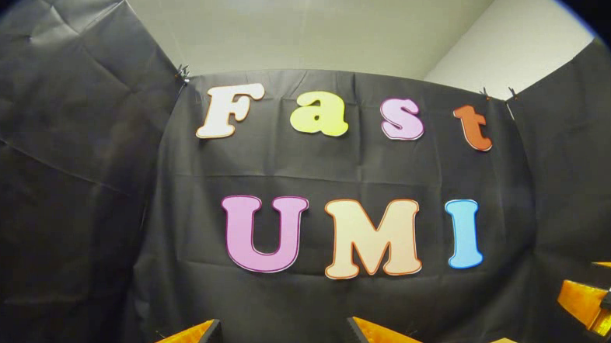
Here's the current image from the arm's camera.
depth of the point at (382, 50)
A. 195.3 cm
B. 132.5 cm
A

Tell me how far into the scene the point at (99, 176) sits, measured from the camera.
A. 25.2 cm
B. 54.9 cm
B

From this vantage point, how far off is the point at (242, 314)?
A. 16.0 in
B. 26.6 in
B

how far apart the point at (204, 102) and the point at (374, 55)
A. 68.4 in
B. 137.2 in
A

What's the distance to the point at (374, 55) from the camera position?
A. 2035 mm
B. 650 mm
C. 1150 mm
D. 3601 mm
A

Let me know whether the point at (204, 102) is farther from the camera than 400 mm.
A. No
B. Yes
B

